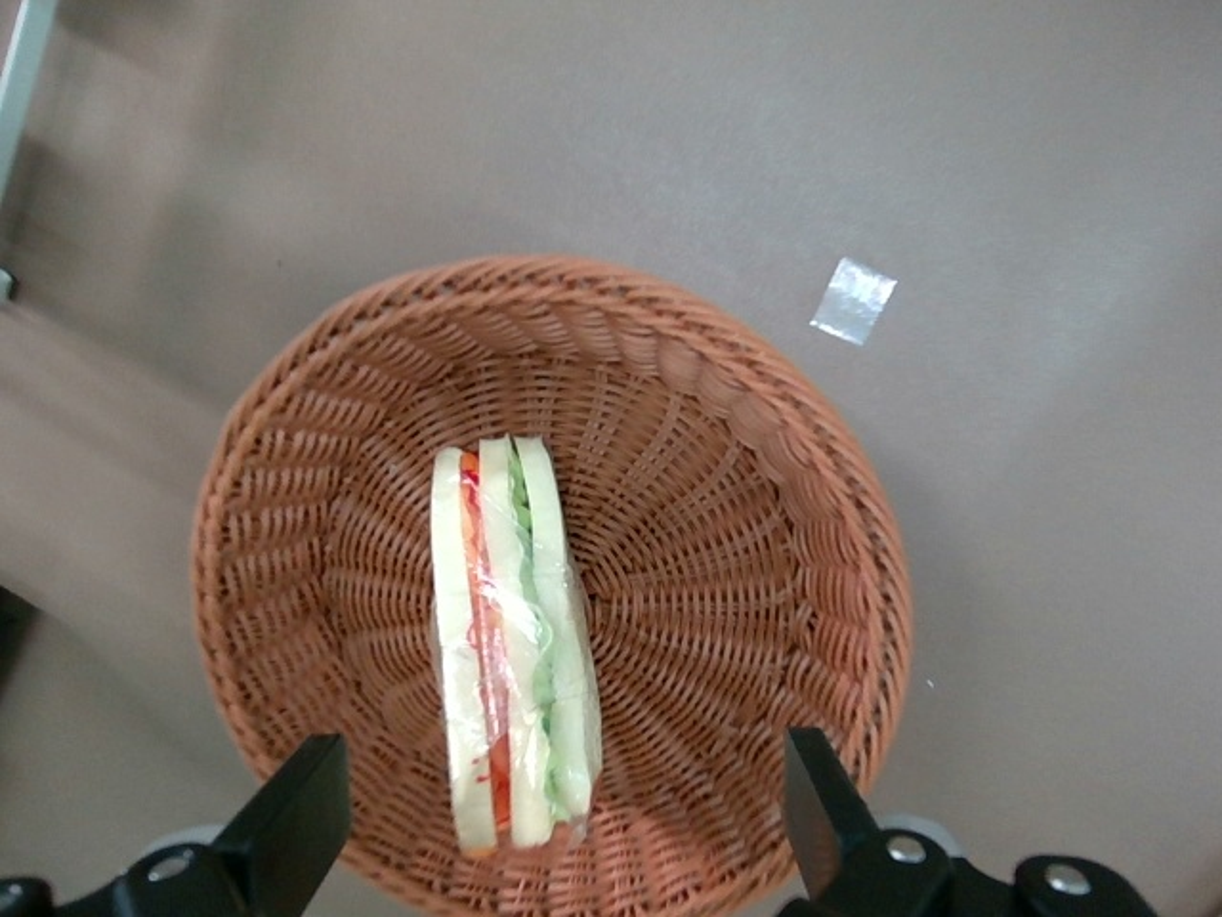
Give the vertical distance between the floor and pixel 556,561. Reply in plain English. Relative to the floor, the height of pixel 556,561 is 6.9 centimeters.
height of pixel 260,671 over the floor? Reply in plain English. Pixel 260,671 is 4.7 centimeters above the floor.
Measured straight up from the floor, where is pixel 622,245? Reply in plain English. Relative to the floor, the height of pixel 622,245 is 0.0 centimeters.
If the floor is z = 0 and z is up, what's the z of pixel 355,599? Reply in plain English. Pixel 355,599 is 1.8 centimeters above the floor.
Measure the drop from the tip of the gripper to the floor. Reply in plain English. The tool tip's height over the floor is 17.6 centimeters.
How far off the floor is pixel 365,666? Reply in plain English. Measured up from the floor, pixel 365,666 is at 1.8 centimeters.
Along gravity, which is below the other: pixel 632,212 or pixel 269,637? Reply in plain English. Of pixel 632,212 and pixel 269,637, pixel 632,212 is lower.
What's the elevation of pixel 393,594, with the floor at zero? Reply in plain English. Measured up from the floor, pixel 393,594 is at 2.2 centimeters.
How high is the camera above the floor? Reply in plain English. The camera is 32.3 centimeters above the floor.
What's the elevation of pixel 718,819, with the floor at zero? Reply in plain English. Pixel 718,819 is 3.4 centimeters above the floor.
